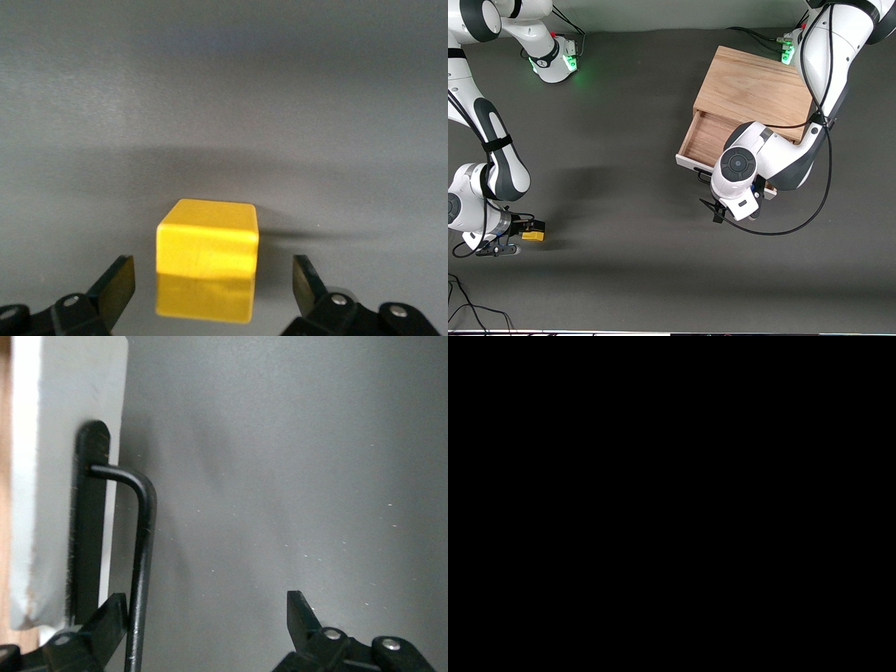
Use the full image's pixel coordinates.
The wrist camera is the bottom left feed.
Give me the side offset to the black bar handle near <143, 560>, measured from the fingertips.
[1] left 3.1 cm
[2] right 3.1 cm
[1]
